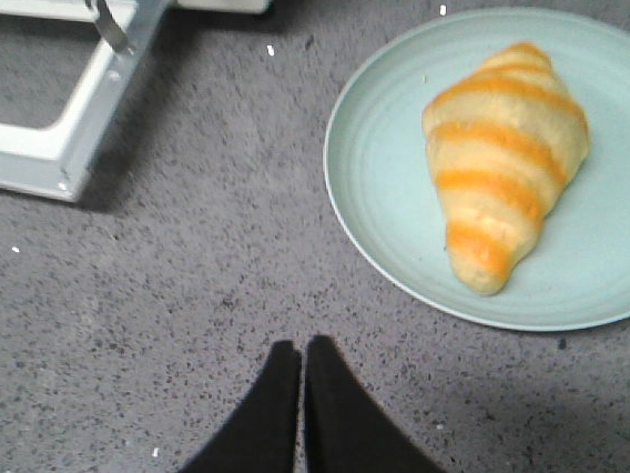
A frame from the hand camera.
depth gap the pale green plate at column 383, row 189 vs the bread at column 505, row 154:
4.8 cm
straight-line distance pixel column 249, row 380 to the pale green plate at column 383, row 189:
12.7 cm
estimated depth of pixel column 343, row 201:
28.6 cm
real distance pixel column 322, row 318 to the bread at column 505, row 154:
12.1 cm
